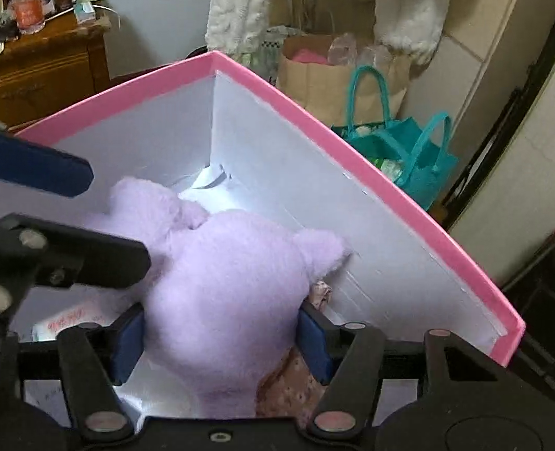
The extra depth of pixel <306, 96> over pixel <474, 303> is 682 millimetres.
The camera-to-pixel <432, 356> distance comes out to 79 millimetres.
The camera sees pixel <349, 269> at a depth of 195 millimetres.
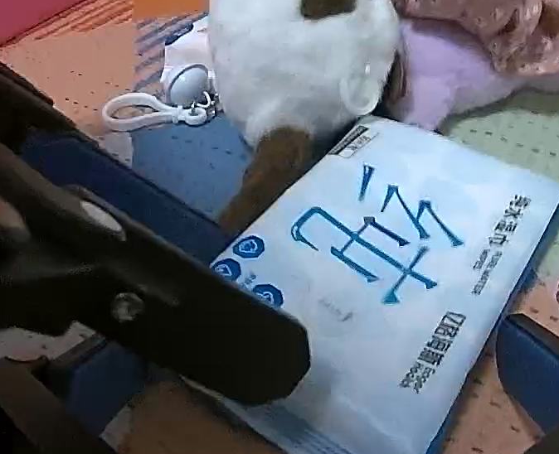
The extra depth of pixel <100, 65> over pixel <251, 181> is 113 millimetres.
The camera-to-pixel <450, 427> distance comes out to 135 millimetres.
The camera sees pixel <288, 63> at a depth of 186 millimetres.
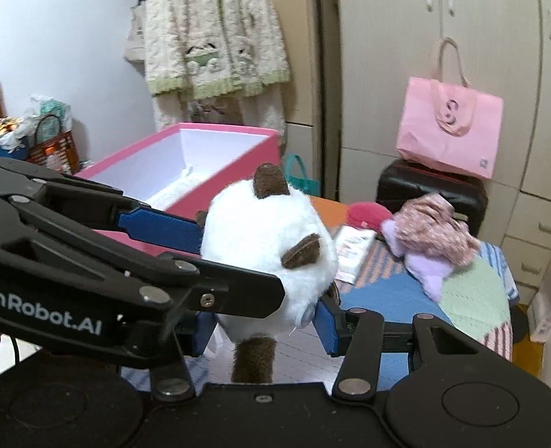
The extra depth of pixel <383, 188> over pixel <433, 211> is 575 millimetres.
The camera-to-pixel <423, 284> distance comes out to 301 millimetres.
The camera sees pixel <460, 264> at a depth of 293 millimetres.
